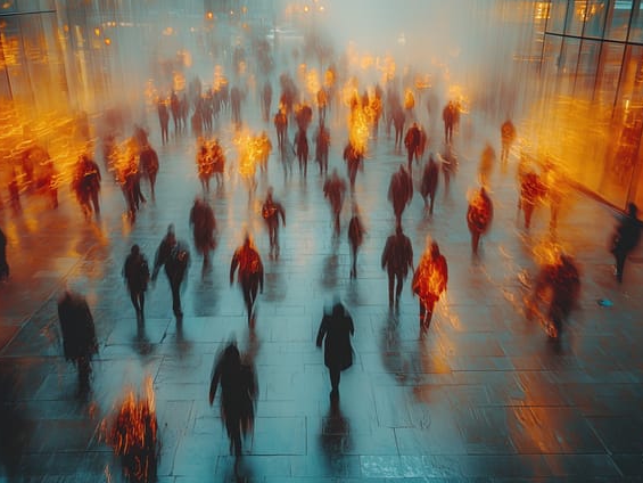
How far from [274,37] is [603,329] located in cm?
4157

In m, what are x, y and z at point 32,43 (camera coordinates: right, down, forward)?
(-8.85, -6.05, 15.84)

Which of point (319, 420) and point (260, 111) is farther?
point (260, 111)

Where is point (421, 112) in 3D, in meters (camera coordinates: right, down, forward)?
(4.06, -5.26, 21.38)

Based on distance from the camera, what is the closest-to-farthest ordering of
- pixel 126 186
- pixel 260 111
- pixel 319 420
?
pixel 319 420 < pixel 126 186 < pixel 260 111

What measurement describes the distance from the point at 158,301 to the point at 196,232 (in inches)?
58.1

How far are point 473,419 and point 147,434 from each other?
3.57 metres

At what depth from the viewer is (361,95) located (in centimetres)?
2234

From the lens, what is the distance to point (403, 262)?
7.94 meters

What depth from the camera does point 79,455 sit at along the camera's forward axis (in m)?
5.59

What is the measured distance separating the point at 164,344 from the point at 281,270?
2669 mm

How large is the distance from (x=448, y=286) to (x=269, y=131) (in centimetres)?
1125

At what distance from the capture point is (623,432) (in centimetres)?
591

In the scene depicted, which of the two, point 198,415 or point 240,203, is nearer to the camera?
point 198,415

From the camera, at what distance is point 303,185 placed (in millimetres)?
13418

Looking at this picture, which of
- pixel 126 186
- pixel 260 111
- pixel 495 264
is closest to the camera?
pixel 495 264

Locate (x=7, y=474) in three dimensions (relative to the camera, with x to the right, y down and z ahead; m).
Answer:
(-3.18, 2.35, 5.35)

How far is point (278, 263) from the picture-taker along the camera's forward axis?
9629 millimetres

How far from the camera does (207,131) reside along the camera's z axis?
60.0ft

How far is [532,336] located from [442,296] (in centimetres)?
152

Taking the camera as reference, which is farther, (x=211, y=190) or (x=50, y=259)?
(x=211, y=190)

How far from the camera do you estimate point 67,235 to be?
35.5 ft

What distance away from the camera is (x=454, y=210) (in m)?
12.0
